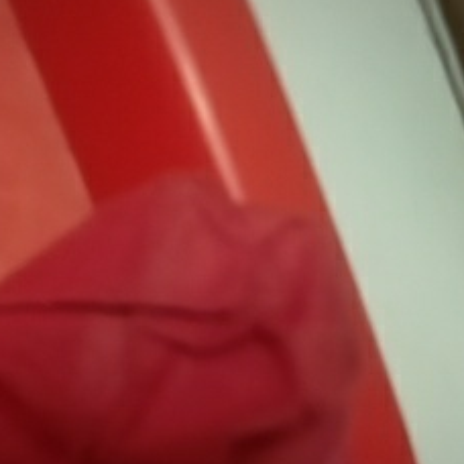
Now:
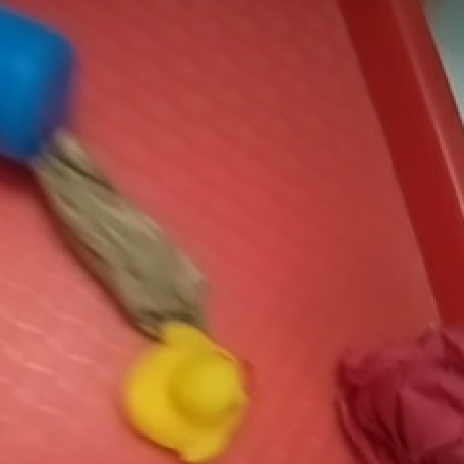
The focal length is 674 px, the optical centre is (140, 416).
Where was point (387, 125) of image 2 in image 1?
out of view
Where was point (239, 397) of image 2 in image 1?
out of view
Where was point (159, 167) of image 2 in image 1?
out of view
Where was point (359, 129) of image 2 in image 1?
out of view
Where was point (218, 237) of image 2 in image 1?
out of view
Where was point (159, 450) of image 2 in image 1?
out of view
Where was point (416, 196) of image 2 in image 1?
out of view
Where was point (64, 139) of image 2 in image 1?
out of view
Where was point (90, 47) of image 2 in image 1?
out of view
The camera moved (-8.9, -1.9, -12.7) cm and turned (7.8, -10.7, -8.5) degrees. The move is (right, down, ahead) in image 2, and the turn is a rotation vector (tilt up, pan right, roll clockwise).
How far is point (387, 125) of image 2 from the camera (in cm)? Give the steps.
Match in image 1: out of view, so can't triangulate
Depth ≈ 20.5 cm
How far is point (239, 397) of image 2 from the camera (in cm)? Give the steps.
Match in image 1: out of view, so can't triangulate
Depth ≈ 16.6 cm
